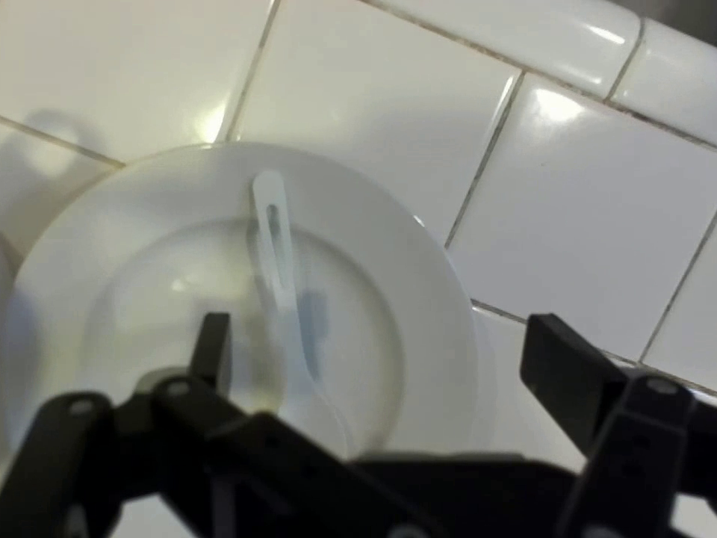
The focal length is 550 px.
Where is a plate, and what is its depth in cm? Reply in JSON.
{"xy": [141, 262], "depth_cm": 24.5}
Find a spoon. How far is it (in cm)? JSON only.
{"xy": [307, 409], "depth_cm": 24.8}
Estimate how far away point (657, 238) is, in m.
0.252
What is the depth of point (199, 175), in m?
0.232
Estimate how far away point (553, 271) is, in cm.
25.5
